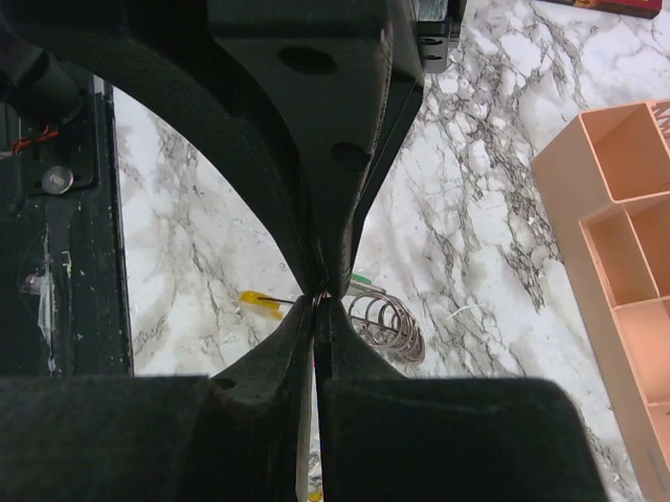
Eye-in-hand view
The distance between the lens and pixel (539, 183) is 16.4 inches.
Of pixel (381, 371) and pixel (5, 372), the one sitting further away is pixel (5, 372).
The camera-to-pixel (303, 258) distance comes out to 5.0 inches.
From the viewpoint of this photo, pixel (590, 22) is 18.7 inches away.
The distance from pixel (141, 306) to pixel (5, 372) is 5.0 inches.
